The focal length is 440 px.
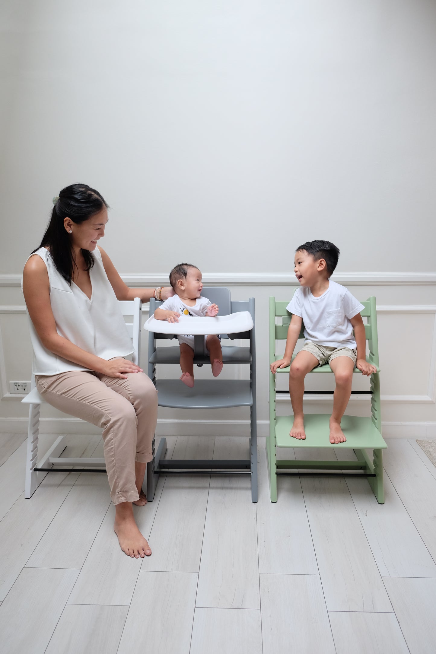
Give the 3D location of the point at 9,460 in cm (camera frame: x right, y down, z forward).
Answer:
(-109, 70, 231)

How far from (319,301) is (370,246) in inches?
22.6

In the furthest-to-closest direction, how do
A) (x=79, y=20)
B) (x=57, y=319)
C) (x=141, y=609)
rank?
(x=79, y=20) > (x=57, y=319) > (x=141, y=609)

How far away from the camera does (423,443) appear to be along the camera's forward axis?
8.00ft

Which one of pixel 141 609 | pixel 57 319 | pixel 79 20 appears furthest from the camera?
pixel 79 20

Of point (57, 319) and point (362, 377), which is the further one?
point (362, 377)

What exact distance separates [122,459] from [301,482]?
0.90m

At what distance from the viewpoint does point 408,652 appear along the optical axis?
123 centimetres

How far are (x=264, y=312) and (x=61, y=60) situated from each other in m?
1.63

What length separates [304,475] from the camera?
199 cm

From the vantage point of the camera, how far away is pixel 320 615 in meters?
1.36

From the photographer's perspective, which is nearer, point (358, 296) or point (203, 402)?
point (203, 402)

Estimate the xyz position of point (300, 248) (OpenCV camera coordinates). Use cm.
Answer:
(37, -35, 197)

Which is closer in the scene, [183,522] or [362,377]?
[183,522]

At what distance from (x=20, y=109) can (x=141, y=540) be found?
2118mm

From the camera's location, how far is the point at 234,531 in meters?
1.75

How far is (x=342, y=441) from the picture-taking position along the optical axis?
1833 millimetres

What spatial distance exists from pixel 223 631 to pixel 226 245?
5.49 ft

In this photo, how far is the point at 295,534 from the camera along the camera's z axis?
173 cm

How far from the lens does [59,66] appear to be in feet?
7.23

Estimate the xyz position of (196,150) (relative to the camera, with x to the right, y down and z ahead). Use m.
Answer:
(-0.11, -0.90, 2.24)

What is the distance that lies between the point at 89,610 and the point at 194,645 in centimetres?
35

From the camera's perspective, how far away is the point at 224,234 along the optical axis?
2.31m
